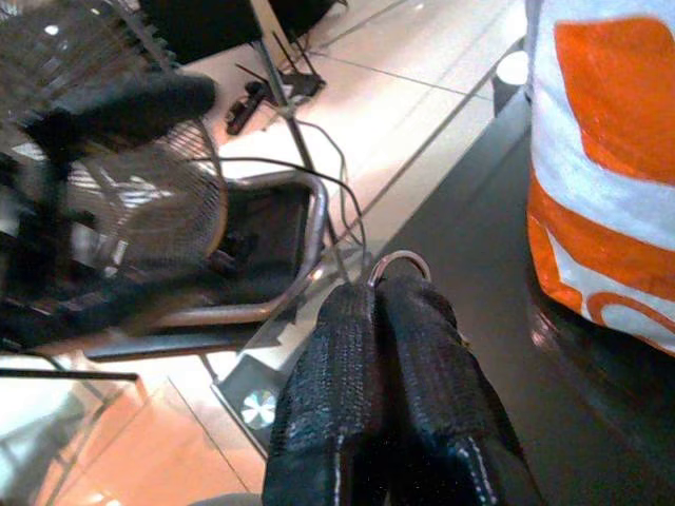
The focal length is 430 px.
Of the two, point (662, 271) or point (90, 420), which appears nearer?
point (662, 271)

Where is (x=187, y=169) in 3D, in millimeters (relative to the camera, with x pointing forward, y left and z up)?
(420, 146, 79)

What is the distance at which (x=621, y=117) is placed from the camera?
16.6 cm

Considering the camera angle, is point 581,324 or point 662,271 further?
point 581,324

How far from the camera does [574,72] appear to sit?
0.175 metres

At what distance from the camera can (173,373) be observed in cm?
115.5

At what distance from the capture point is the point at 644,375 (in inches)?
10.01

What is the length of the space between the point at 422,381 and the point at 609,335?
0.892 ft

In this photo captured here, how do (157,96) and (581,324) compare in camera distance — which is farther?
(581,324)

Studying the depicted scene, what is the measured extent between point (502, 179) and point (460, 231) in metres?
0.061

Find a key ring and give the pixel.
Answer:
(399, 264)

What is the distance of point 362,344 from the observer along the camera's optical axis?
2.67 inches

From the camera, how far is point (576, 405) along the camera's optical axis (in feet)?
0.846

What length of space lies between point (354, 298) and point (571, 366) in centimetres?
25.1

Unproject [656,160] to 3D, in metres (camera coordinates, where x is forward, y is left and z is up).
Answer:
(0.164, -0.126, 0.035)

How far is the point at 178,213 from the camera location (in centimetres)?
45.5

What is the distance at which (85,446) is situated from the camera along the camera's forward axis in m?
1.163
